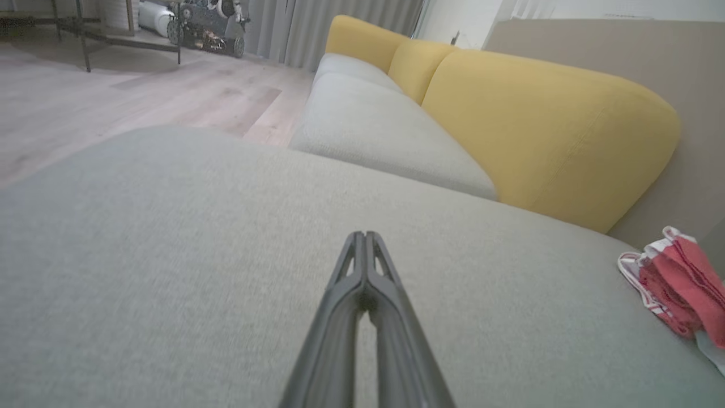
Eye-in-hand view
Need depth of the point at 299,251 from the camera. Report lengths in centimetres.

25.8 cm

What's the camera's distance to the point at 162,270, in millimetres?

205 mm

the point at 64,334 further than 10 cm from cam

Yes

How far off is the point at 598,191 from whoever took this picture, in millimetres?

671 mm

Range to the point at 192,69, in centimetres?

199.6 cm

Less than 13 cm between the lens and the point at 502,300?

No

